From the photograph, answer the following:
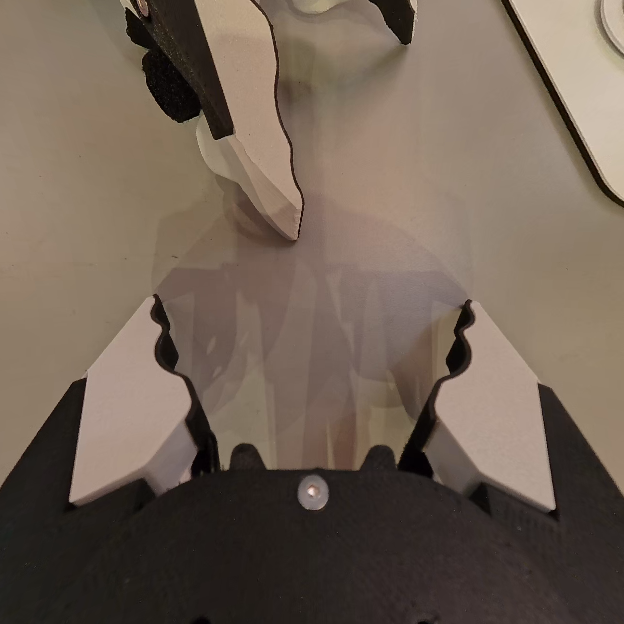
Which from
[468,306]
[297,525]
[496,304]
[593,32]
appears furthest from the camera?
[593,32]

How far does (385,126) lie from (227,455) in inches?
7.83

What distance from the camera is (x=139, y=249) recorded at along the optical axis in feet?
0.457

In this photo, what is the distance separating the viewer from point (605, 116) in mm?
148

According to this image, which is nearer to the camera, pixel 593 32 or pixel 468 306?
pixel 468 306

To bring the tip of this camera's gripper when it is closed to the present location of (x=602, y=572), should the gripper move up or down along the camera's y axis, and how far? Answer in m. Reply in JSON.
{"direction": "down", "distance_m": 0.058}

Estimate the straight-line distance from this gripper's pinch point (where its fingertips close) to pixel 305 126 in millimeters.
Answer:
93

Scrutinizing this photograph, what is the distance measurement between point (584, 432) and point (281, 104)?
233mm

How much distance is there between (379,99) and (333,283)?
116 mm

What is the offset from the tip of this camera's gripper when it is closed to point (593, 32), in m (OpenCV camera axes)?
(0.169, -0.154, 0.005)

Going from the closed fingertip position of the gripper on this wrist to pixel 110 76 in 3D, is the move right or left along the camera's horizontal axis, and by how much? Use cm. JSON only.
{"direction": "left", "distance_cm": 11.8}

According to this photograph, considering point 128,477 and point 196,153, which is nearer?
point 128,477

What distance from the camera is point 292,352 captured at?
13.1 cm

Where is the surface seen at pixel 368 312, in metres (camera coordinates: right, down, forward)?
(0.029, 0.000, 0.134)

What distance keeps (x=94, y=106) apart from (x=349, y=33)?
0.519ft

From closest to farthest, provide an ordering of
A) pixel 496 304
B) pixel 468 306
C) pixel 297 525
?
pixel 297 525, pixel 468 306, pixel 496 304

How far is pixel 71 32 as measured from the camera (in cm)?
15.7

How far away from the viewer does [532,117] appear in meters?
0.152

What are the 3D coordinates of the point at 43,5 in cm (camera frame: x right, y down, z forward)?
(-16.6, -18.9, 16.2)

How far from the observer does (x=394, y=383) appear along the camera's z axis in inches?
5.06

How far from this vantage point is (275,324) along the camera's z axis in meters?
0.133

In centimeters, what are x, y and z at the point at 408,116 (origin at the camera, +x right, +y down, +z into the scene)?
(5.6, -11.5, 15.3)

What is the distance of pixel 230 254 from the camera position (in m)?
0.138

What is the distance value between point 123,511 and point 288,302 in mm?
98

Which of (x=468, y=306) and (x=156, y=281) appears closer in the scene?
(x=468, y=306)

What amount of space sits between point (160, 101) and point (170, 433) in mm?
127

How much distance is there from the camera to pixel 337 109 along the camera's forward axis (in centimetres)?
15.4
